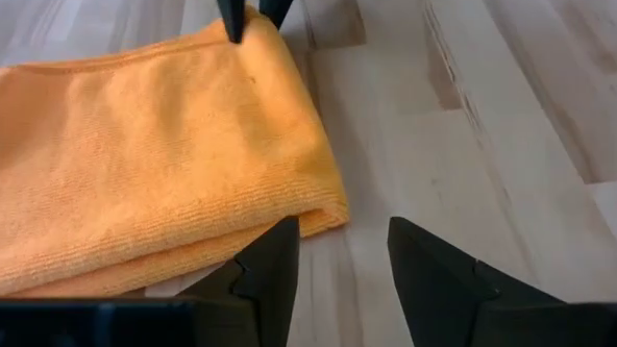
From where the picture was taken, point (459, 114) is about 19.4 centimetres away.
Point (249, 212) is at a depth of 14.6 centimetres.
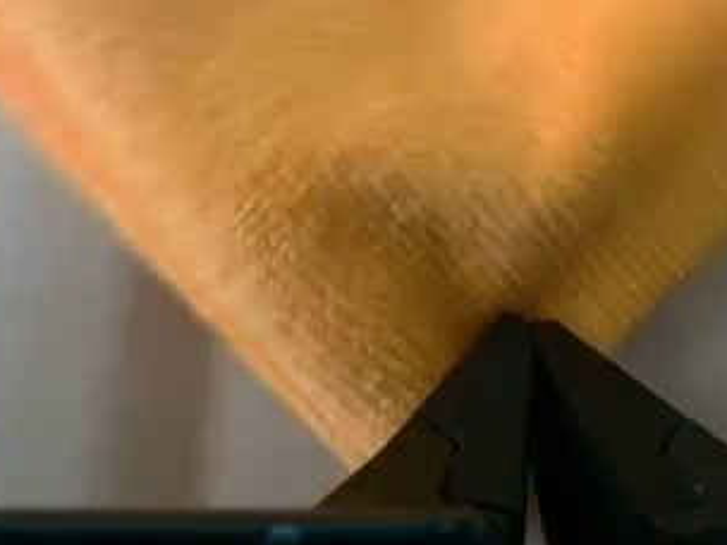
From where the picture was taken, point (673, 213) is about 10.5 centimetres away.
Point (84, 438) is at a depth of 11.9 centimetres.
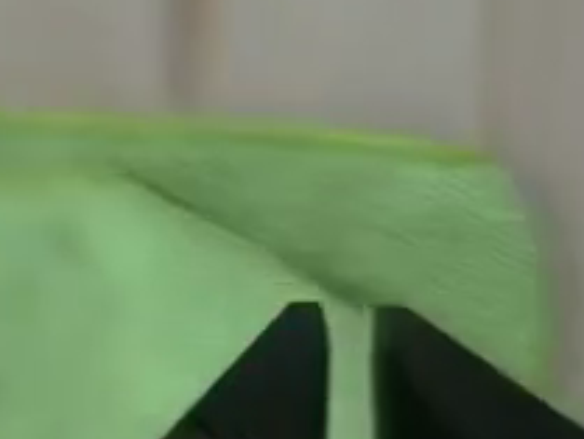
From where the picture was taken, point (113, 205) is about 19.2 centimetres away.
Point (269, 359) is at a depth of 8.7 centimetres.
